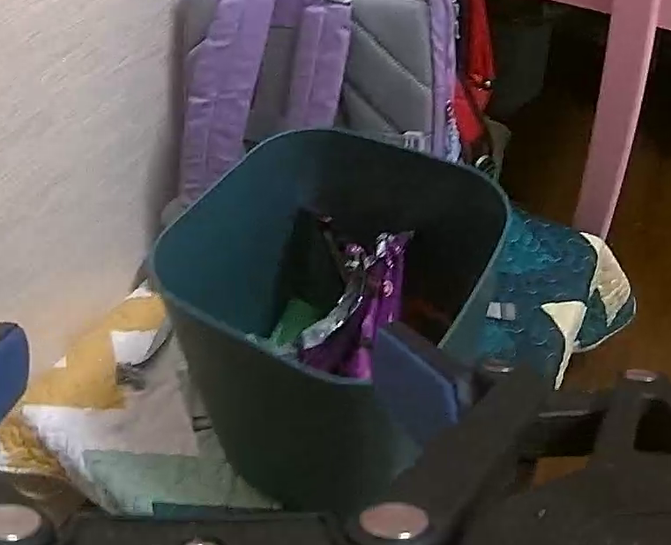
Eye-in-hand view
The spot at pixel (431, 46) and the spot at pixel (524, 274): which one is nearer to the camera?
Options: the spot at pixel (431, 46) | the spot at pixel (524, 274)
the spot at pixel (431, 46)

Can you tell how far the spot at pixel (399, 11) is from the camera?
Options: 27.0 centimeters | 123.8 centimeters | 57.8 centimeters | 265.1 centimeters
57.8 centimeters

Where along the depth axis is the spot at pixel (389, 182), counting from the camera?
Options: 208.1 centimeters | 55.0 centimeters | 28.3 centimeters | 107.0 centimeters
55.0 centimeters

What is the depth value of the spot at pixel (595, 64)?
Options: 110.9 centimeters | 177.9 centimeters
177.9 centimeters

How far does the spot at pixel (1, 212) lie from the point of view of this shot?
Options: 59.2 centimeters | 28.3 centimeters | 13.5 centimeters
59.2 centimeters

Can you tell if the spot at pixel (515, 400) is more than 7 centimeters away from the camera?
Options: No | Yes
Yes

